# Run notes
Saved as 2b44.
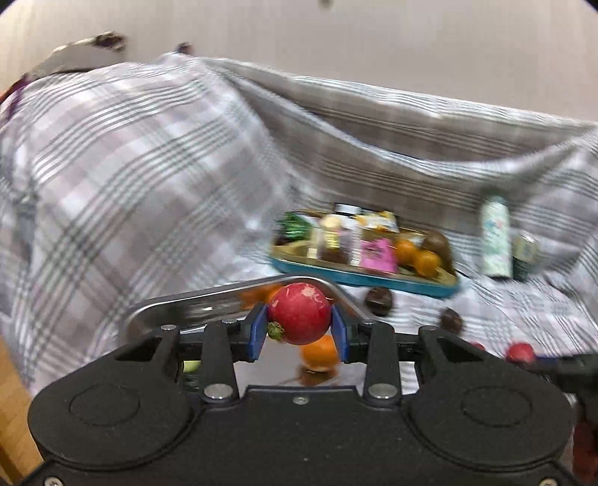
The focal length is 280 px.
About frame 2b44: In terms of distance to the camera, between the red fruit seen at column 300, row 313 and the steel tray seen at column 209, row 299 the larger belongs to the steel tray.
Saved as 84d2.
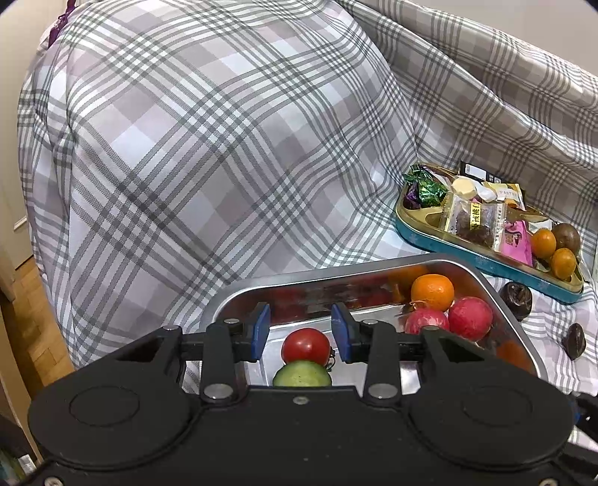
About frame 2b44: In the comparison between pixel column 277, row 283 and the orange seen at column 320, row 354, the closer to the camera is the orange seen at column 320, row 354.
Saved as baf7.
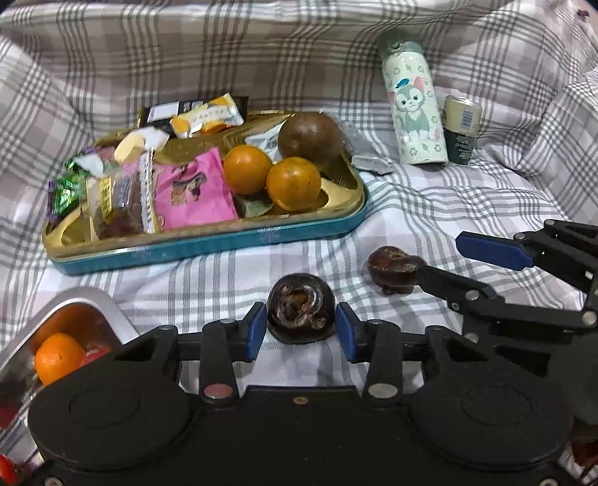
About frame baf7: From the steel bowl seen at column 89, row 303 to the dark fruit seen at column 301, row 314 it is 5 inches.
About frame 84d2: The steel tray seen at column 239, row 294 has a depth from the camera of 8 inches.
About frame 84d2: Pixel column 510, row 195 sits 14 inches from the camera.
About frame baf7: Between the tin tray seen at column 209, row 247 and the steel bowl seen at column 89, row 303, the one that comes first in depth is the steel bowl.
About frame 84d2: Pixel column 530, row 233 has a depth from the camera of 12 inches.
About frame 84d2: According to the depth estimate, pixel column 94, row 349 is 6 inches from the camera.
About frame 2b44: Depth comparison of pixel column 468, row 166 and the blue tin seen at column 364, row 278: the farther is pixel column 468, row 166.
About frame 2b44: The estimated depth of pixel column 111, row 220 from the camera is 10 inches.
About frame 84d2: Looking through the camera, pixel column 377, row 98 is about 14 inches away.
